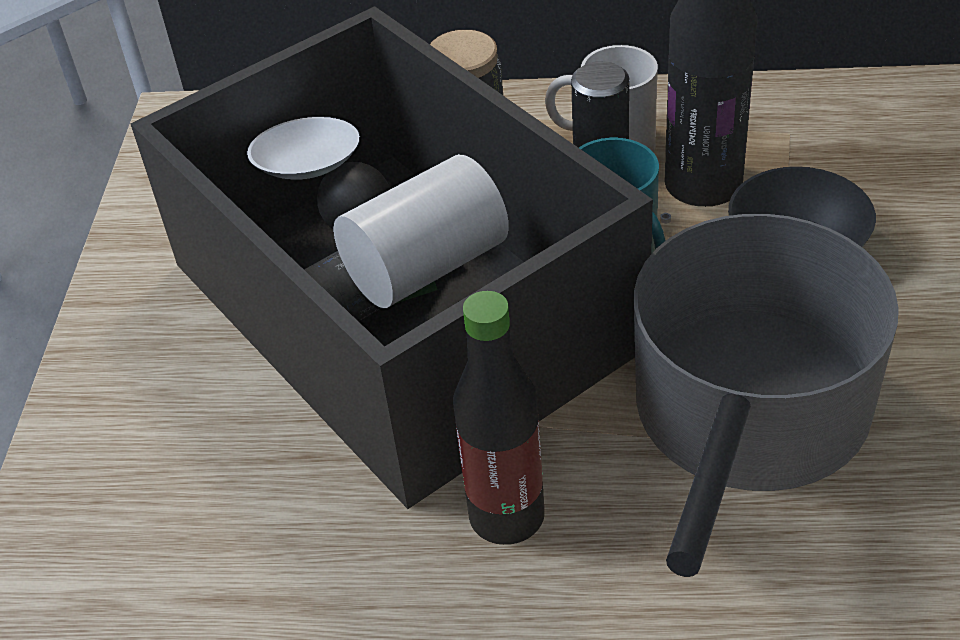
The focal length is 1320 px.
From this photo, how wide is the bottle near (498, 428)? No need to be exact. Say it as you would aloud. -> Six centimetres.
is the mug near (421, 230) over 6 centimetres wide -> Yes.
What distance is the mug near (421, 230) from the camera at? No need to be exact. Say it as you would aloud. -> One hundred centimetres.
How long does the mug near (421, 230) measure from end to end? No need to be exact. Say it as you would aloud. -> Thirteen centimetres.
